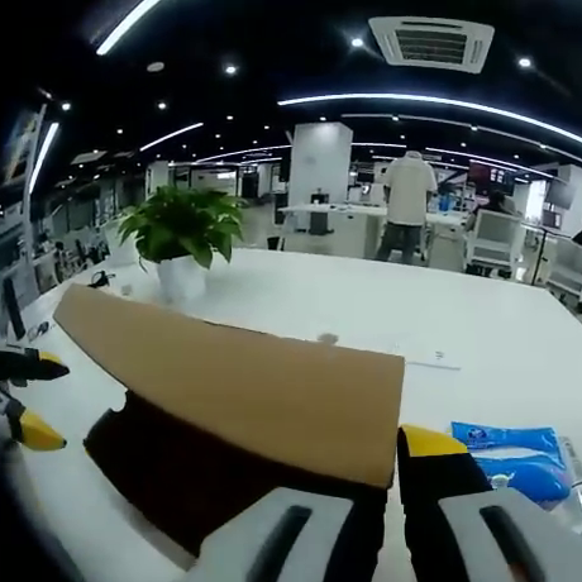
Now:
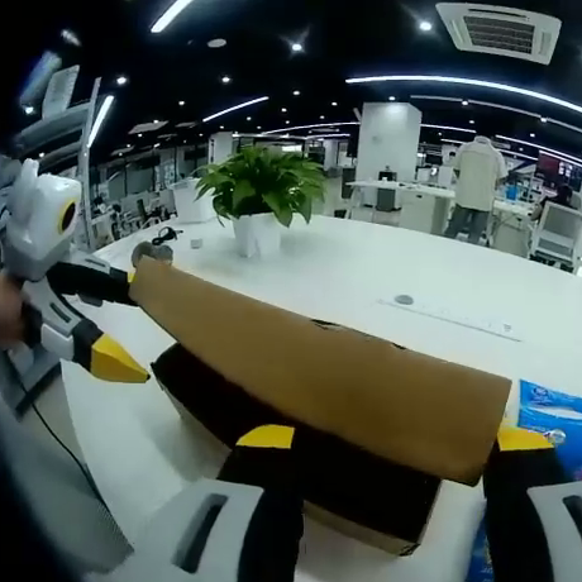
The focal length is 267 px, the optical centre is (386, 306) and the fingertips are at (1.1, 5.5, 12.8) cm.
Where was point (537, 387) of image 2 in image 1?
[475, 429]
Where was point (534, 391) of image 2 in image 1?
[471, 434]
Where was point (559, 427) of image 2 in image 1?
[503, 470]
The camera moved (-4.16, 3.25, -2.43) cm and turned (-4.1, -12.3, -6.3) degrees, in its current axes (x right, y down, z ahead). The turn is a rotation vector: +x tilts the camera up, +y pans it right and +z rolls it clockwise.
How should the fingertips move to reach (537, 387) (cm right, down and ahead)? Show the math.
Same point in image 1: (475, 429)
Lens distortion: noticeable, but triangulation still works here
Without the rotation = (475, 429) rotated by (4.1, 12.3, 6.3) degrees = (526, 430)
Shift in y = 430 - 387 = 43 px
Pixels from centre = 430 - 306 = 124 px
Depth = (focal length * move down - pixels from centre * move ahead) / shift = (267 * 3.25 - 124 * (-2.43)) / 43 = (867.75 - (-301.32)) / 43 = 1169.07 / 43 = 27.2 cm
Right of the camera: about 17.9 cm
Down from the camera: about 9.7 cm
Offset = (right, down, depth) - fingertips = (17.9, 9.7, 27.2) - (1.1, 5.5, 12.8) = (16.8, 4.2, 14.4) cm
Between the fingers? no
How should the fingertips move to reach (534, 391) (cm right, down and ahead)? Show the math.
Same point in image 1: (471, 434)
Lens distortion: too large to triangulate
Estimated depth: about 25.6 cm
Right of the camera: about 16.6 cm
Down from the camera: about 9.5 cm
Offset = (right, down, depth) - fingertips = (16.6, 9.5, 25.6) - (1.1, 5.5, 12.8) = (15.5, 4.0, 12.8) cm
Between the fingers? no
